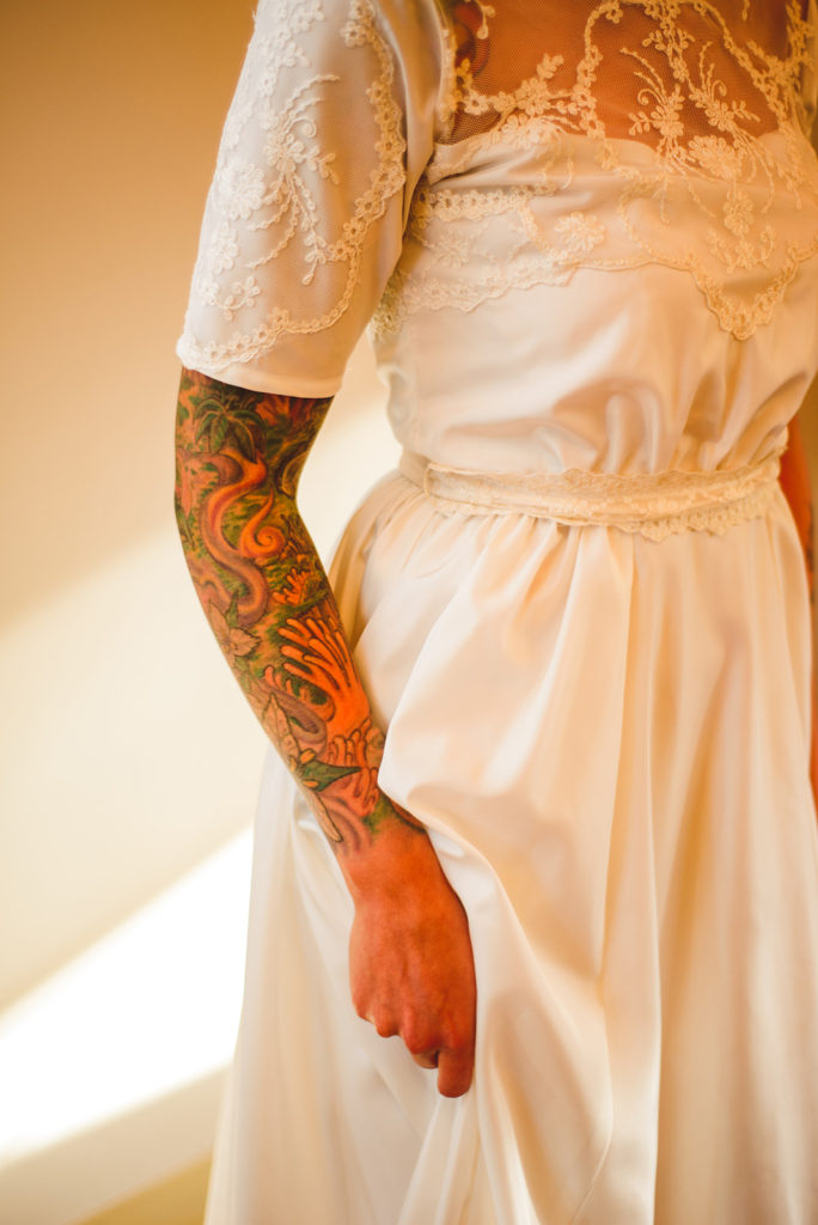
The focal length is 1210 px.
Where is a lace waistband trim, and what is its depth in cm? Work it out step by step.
Position in the image: (606, 495)
Edge pixels: (401, 469), (771, 499)
Apparent span = √((771 − 401)² + (499 − 469)²) = 371 px
Physical span ≈ 25.0 cm
Distance from the camera = focal length × physical span ÷ apparent span = 1210 × 25.0 ÷ 371 = 81.5 cm
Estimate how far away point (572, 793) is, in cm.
78.0
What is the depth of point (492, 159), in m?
0.739
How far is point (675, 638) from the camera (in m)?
0.821
